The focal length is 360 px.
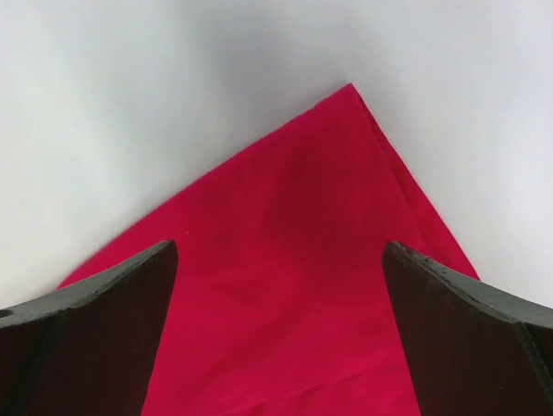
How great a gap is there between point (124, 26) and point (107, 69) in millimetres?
24

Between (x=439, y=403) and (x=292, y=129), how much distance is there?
131 mm

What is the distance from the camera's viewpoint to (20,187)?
220 millimetres

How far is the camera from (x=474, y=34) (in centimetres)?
16.4

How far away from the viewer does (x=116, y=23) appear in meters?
0.189

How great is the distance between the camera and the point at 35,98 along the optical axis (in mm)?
206

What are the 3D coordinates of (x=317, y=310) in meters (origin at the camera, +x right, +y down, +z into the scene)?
(0.023, 0.058, 0.203)

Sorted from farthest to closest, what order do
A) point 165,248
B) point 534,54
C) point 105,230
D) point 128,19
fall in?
1. point 105,230
2. point 128,19
3. point 534,54
4. point 165,248

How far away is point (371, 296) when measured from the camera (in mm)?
195

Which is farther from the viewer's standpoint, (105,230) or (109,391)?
(105,230)

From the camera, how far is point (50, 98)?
0.204 m

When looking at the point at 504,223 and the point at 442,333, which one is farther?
the point at 504,223

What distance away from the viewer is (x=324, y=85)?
7.08 inches

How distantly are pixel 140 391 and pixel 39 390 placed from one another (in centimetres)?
5.0

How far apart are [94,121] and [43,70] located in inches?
1.60

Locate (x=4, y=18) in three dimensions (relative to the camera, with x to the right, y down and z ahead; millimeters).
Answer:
(-150, -104, 199)

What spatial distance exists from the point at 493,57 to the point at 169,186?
17.5cm

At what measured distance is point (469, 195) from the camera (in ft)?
0.590

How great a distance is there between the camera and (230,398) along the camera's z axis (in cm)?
22.5

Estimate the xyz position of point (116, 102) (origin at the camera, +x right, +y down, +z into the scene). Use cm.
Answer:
(-8.8, -5.8, 19.8)

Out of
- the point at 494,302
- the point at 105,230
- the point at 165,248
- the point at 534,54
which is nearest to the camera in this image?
the point at 494,302

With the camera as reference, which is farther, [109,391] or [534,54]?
[534,54]

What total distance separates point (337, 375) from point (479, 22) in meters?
0.197
